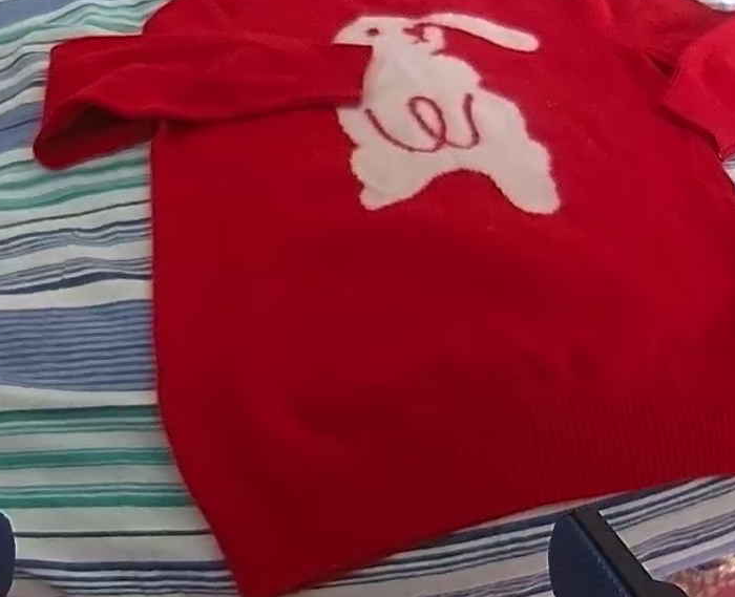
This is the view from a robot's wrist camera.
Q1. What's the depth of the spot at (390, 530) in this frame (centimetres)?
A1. 25.6 cm

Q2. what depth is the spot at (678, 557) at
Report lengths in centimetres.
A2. 26.6 cm

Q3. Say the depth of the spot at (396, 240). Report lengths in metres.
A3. 0.326 m

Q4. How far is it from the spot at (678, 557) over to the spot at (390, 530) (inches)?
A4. 5.7 in

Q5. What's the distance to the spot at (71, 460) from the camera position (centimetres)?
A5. 27.0 cm

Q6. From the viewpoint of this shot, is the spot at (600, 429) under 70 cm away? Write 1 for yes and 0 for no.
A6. 1

